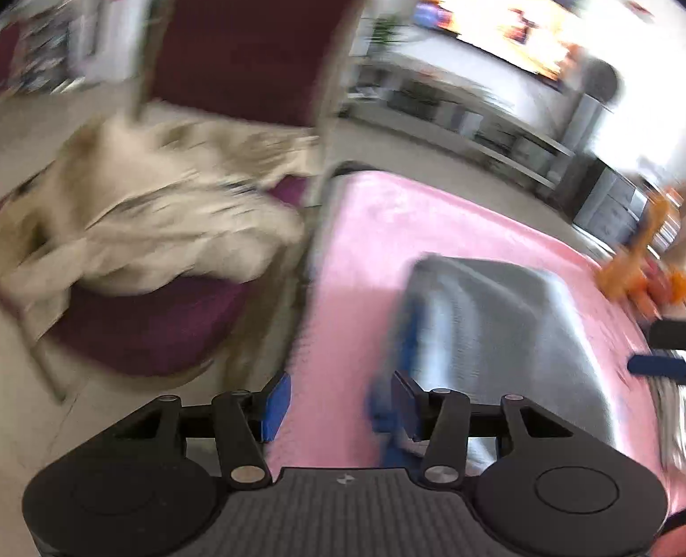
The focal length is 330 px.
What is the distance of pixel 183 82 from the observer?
43.8 cm

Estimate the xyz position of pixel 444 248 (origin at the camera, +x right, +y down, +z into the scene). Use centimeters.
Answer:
(15.2, -4.6, 48.1)

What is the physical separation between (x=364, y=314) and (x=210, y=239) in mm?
177

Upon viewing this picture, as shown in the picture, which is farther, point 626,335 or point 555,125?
point 555,125

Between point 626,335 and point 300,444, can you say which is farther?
point 626,335

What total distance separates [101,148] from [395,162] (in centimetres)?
179.6

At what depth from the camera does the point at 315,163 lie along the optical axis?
1.576ft

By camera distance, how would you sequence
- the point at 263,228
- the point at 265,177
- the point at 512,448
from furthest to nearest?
1. the point at 265,177
2. the point at 263,228
3. the point at 512,448

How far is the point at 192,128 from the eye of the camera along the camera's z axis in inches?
14.62

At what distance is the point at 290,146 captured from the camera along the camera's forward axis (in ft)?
1.255

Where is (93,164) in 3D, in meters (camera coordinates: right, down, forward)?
(-0.178, -0.085, 0.177)

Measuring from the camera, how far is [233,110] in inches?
18.10

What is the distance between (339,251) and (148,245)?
0.813ft

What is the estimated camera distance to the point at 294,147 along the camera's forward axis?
0.385 metres

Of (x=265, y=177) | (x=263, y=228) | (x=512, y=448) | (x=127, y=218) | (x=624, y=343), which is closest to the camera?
(x=512, y=448)

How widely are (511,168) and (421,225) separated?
2189 mm

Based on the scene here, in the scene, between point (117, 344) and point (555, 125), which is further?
point (555, 125)

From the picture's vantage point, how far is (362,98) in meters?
2.095

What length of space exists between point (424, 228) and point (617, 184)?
2.302 meters

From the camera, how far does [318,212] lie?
48.0 centimetres

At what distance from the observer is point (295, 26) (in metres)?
0.392

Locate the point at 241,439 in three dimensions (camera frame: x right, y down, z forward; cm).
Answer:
(-2.5, 3.9, 7.0)

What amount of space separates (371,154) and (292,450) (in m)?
1.813
